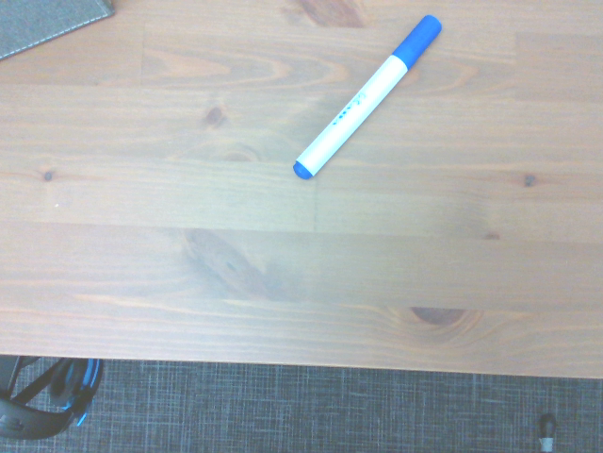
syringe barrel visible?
No.
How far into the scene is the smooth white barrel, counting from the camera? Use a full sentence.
From the viewpoint of this photo, the smooth white barrel is 14.9in away.
